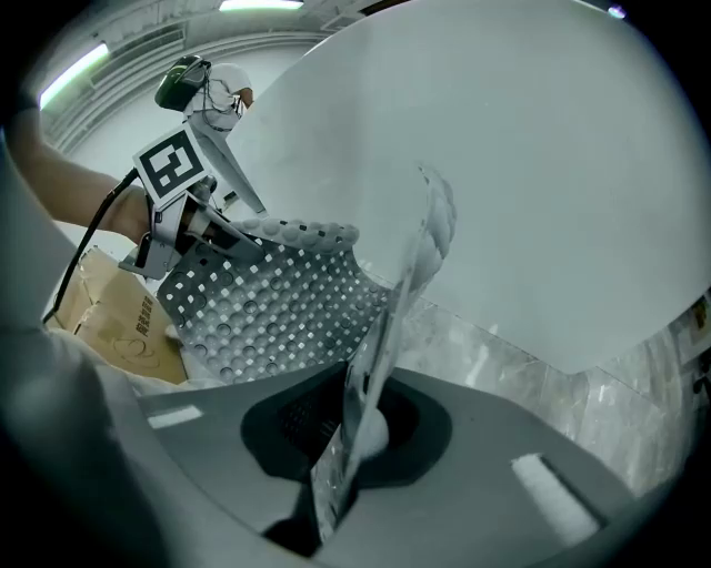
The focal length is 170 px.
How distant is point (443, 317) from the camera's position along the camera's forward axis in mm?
395

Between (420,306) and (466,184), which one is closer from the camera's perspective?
(466,184)

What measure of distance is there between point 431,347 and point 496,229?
283mm

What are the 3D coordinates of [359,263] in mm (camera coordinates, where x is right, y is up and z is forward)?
(13, 58, 557)

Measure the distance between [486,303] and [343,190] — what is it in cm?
43.7

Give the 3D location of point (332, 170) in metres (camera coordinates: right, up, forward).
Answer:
(-0.058, 0.280, 0.378)

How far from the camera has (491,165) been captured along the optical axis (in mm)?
174

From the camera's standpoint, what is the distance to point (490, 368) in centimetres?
28.8

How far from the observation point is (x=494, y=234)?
23.3 centimetres

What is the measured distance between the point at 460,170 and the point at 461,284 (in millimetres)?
235

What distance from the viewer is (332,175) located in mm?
392

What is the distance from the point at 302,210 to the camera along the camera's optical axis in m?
0.586

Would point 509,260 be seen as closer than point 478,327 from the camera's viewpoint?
Yes

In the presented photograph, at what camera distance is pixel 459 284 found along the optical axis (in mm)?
343

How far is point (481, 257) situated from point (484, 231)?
55 mm

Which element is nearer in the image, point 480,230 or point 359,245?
point 480,230

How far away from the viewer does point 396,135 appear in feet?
0.776
